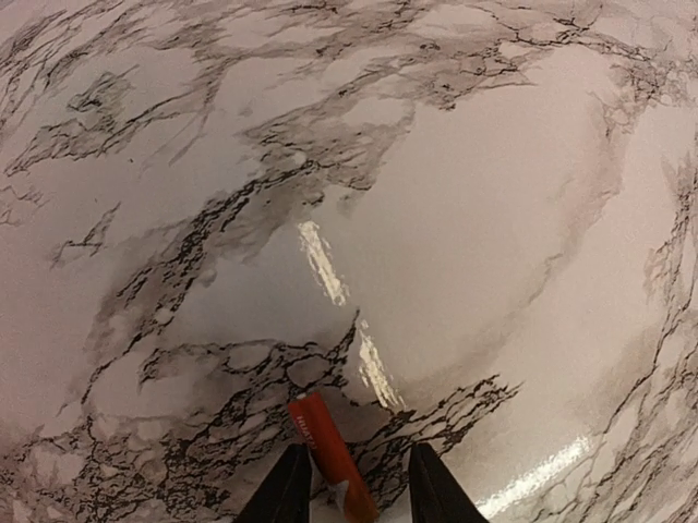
(1) What's the depth to pixel <575, 459>? No need to be exact. Say it as you would aloud.
Solution: Ten centimetres.
(2) Distance, pixel <91, 400> to pixel <323, 232>? No need to be exact. Say it as you would aloud.
Solution: Ten centimetres.
(3) What is the distance between pixel <320, 308> and pixel <575, 459>, measured point to point? No need to be exact. Say it as you would aloud.
Solution: Eleven centimetres.
(4) Report the depth value at pixel <393, 145>. No need to be exact. Say it as you would aloud.
Solution: Twelve centimetres.
(5) how far away is pixel <299, 114> from the camera in this shot
No need to be exact. Say it as you would aloud.
Solution: Twelve centimetres.
